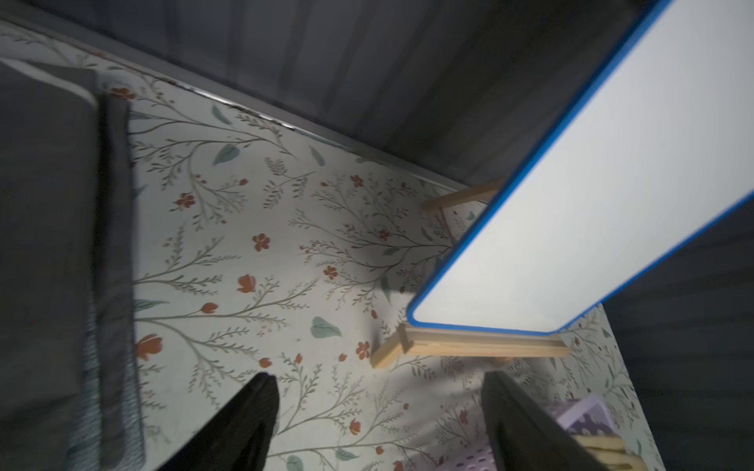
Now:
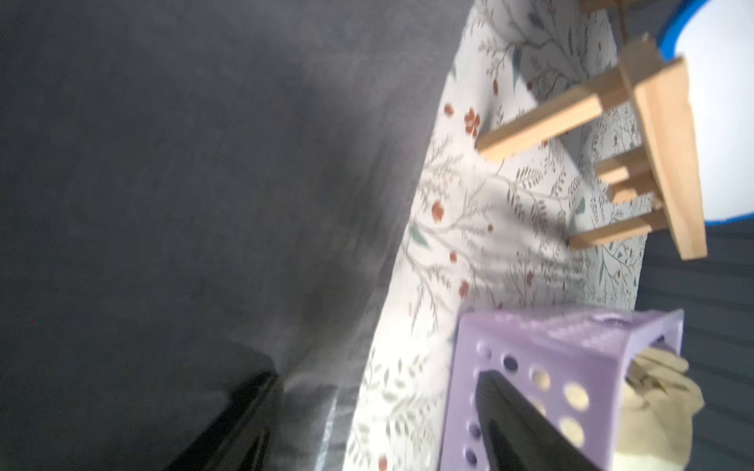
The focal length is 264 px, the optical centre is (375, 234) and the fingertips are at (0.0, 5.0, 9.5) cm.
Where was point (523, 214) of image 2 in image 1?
[434, 374]
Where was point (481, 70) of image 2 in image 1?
[359, 313]
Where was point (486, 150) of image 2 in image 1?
[381, 361]
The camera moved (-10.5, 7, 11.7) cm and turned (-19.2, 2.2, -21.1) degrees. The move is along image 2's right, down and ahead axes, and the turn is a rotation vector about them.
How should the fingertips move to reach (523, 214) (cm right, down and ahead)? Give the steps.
Same point in image 1: (434, 374)
Lens distortion: small
Without the rotation = (434, 374) rotated by (19.2, -2.2, 21.1) degrees = (385, 284)
Shift in x = 385 − 523 = -138 px
Pixels from centre = 385 − 375 = 10 px
Depth = (focal length × move right − pixels from centre × move ahead) ÷ shift = (264 × (-10.5) − 10 × 11.7) ÷ (-138) = (-2772 − 117) ÷ (-138) = -2889 ÷ (-138) = 20.9 cm
Right of the camera = (x − centre x) × depth ÷ focal length = (523 − 375) × 20.9 ÷ 264 = 11.7 cm
Down from the camera = (y − centre y) × depth ÷ focal length = (214 − 234) × 20.9 ÷ 264 = -1.6 cm
Offset = (right, down, depth) − fingertips = (11.7, -1.6, 20.9) − (0.0, 5.0, 9.5) = (11.7, -6.6, 11.4) cm
Between the fingers? no
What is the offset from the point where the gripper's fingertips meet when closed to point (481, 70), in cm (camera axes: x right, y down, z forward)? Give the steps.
Same point in image 1: (359, 313)
Lens distortion: small, but non-square pixels can throw off triangulation
Depth ≈ 16.8 cm
Right of the camera ≈ 6.8 cm
Down from the camera ≈ -9.9 cm
Offset = (right, down, depth) − fingertips = (6.8, -9.9, 16.8) − (0.0, 5.0, 9.5) = (6.8, -14.9, 7.3) cm
Between the fingers? no
